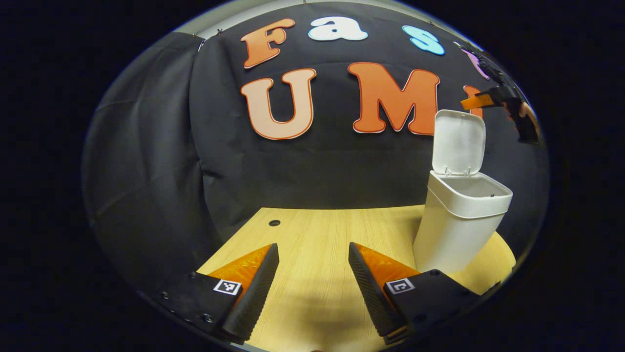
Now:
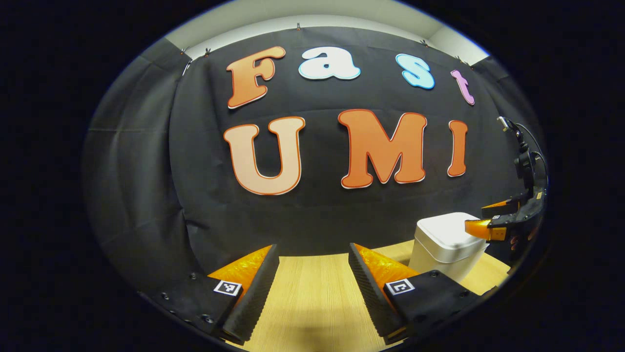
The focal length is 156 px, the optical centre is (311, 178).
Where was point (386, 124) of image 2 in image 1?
[397, 77]
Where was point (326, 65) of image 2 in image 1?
[334, 30]
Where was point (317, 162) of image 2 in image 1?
[329, 107]
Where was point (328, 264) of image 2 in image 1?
[339, 218]
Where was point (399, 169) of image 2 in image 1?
[412, 119]
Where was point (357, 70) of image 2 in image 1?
[365, 34]
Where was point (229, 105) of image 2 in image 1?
[245, 66]
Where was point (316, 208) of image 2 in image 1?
[328, 153]
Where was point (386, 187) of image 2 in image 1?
[400, 137]
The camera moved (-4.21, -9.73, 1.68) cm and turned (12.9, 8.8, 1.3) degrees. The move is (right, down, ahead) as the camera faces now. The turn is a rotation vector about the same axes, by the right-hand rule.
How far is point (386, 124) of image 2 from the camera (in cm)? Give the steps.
Same point in image 1: (397, 77)
Lens distortion: too large to triangulate
Depth by eye ≈ 47.2 cm
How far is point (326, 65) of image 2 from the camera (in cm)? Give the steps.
Same point in image 1: (334, 30)
Lens distortion: too large to triangulate
Depth by eye ≈ 46.2 cm
